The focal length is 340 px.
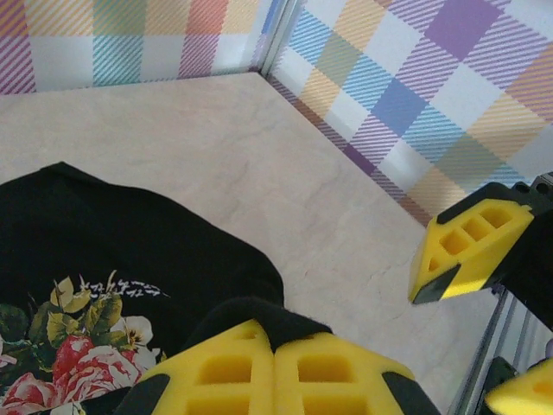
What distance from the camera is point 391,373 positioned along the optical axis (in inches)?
2.46

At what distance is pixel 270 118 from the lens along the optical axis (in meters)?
0.711

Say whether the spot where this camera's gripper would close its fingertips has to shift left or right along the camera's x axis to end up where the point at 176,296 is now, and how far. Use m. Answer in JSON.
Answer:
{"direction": "left", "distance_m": 0.103}

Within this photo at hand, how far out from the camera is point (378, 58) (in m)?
0.689

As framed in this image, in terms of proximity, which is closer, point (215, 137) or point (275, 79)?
point (215, 137)

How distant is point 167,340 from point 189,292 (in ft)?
0.202

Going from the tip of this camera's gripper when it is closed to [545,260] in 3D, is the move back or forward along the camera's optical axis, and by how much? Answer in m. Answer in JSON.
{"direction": "forward", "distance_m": 0.078}

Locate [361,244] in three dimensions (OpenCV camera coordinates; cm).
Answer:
(15.0, 5.9, 56.4)

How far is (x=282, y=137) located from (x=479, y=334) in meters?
0.485

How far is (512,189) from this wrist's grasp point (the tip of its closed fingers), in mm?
142

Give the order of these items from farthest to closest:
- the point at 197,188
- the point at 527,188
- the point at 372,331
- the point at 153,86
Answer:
the point at 153,86 → the point at 197,188 → the point at 372,331 → the point at 527,188

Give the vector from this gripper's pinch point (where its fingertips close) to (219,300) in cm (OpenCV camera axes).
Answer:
(-5.9, 6.8, 28.7)

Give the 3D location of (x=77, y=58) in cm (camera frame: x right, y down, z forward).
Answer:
(-30.4, -23.5, 52.6)

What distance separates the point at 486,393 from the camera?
457 mm

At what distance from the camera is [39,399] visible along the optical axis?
27.1 centimetres

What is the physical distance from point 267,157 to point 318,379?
560 mm

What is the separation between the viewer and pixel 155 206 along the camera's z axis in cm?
44.2

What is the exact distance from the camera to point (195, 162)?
1.772 feet

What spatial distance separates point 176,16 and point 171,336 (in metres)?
0.542

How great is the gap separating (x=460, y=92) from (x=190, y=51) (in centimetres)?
52.0

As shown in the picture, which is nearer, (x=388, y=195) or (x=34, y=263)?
(x=34, y=263)

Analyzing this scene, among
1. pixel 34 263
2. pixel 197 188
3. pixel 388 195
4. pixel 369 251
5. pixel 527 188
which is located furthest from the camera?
pixel 388 195

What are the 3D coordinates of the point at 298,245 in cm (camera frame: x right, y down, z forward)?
(4.0, 5.5, 51.0)

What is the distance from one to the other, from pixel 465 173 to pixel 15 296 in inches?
28.36

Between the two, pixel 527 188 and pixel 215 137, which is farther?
pixel 215 137

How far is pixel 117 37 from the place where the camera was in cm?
54.7

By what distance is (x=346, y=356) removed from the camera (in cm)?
6.9
